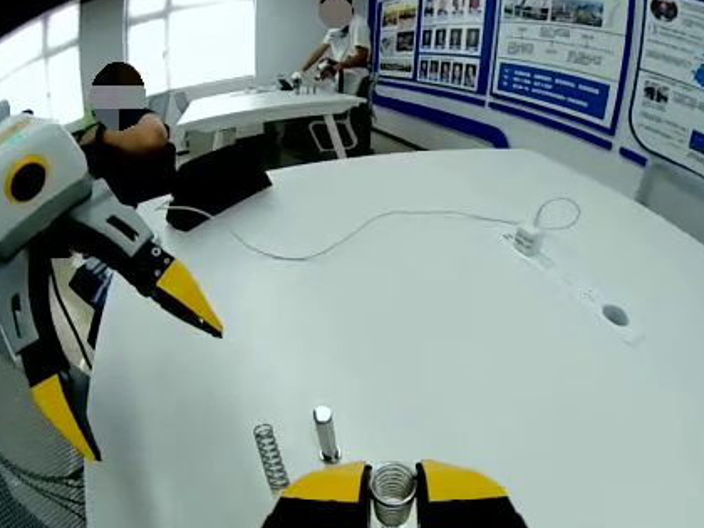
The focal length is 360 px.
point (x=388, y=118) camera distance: 429cm
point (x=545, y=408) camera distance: 26cm
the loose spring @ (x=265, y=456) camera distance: 23cm
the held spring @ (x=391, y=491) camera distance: 10cm
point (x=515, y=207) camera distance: 63cm
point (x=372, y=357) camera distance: 32cm
